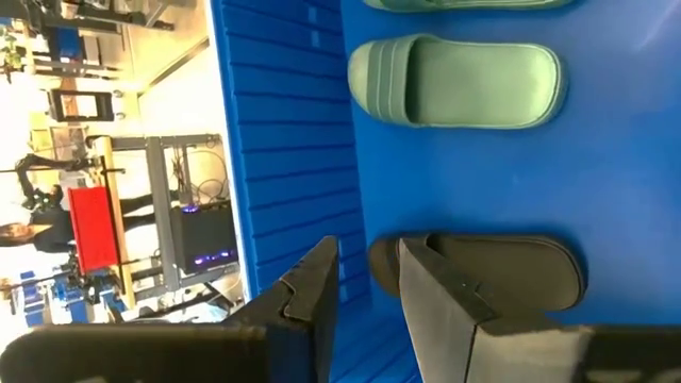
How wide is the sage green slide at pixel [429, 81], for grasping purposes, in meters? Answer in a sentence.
The sage green slide at pixel [429, 81] is approximately 0.09 m in width.
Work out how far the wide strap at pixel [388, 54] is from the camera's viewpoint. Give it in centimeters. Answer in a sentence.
From the viewpoint of this photo, the wide strap at pixel [388, 54] is 39 cm away.
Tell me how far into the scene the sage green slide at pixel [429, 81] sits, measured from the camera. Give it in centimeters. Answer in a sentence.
From the lens, the sage green slide at pixel [429, 81] is about 38 cm away.
